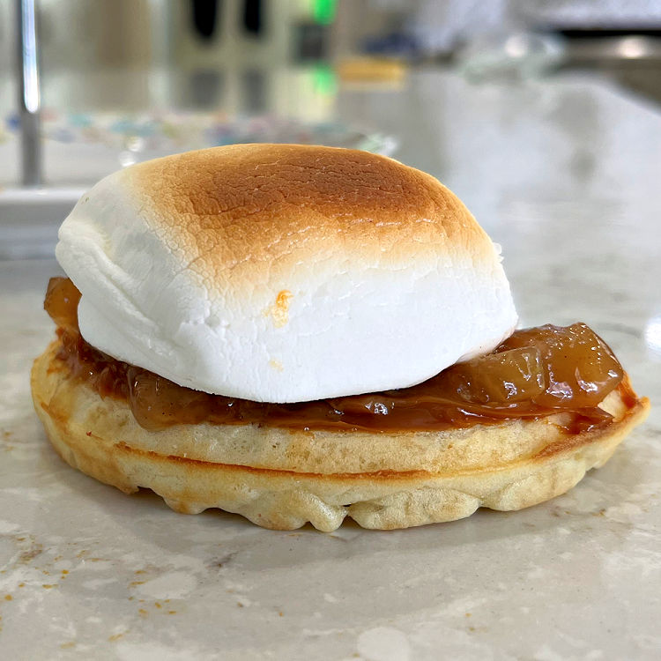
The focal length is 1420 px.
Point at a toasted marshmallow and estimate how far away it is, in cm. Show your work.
Location: (282, 271)
Opposite edges: (56, 254), (508, 289)
Span in the image = sqrt((508 - 56)^2 + (289 - 254)^2) = 453 px
Physical span: about 6.0 cm
Distance = focal length * physical span / span in the image = 1420 * 6.0 / 453 = 18.8 cm
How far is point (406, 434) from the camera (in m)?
0.189
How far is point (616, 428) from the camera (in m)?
0.201
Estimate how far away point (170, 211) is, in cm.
19.1
